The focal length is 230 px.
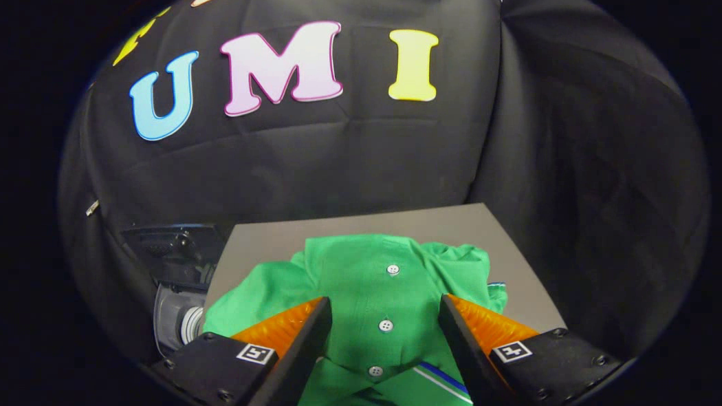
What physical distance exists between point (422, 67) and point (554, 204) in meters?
0.625

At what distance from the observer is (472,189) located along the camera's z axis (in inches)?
32.59

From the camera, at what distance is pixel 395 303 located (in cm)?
13.9

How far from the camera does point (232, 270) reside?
0.232 m

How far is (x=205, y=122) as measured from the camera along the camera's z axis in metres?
0.523

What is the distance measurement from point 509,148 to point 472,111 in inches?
7.77

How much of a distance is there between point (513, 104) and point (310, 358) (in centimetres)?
80.7

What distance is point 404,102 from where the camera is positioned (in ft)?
2.050

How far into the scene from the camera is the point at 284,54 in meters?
0.467

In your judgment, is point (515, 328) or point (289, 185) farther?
point (289, 185)

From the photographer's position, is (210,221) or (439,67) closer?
(439,67)

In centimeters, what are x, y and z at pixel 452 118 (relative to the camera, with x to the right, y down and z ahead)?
(30.5, -33.5, 67.5)

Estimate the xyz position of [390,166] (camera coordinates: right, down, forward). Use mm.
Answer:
(101, -146, 762)

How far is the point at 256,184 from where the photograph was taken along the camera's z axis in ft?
2.272

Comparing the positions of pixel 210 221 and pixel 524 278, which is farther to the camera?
pixel 210 221

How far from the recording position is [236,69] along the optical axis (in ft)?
1.489

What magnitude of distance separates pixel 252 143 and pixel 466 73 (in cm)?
72.5

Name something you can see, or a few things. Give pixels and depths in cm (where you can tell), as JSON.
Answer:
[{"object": "grey table", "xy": [485, 225], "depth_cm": 26.4}, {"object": "green shirt", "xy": [362, 280], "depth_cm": 16.0}, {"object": "washing machine", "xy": [176, 280]}]
